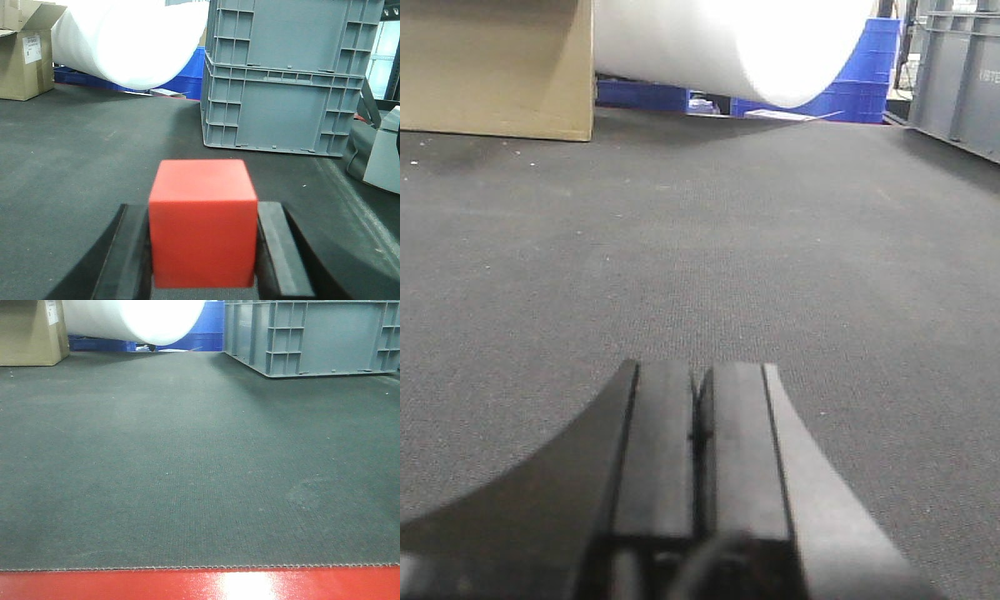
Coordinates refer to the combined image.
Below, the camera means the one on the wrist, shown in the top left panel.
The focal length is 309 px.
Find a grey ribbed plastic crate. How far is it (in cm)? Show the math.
Position in the image: (287, 81)
Endpoints: (273, 151), (284, 71)
Apparent size = √((284 - 273)² + (151 - 71)²) = 81 px
True size ≈ 22.5 cm
Distance from the camera = focal length × true size / apparent size = 309 × 22.5 / 81 = 85.8 cm
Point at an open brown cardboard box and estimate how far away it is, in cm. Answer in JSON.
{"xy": [22, 59], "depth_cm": 113.2}
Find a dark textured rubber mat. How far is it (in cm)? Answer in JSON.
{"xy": [75, 175], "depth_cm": 66.6}
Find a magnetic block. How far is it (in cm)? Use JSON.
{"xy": [203, 222], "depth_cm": 9.1}
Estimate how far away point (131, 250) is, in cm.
9.5
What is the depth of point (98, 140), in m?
0.860
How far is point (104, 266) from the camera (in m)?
0.079
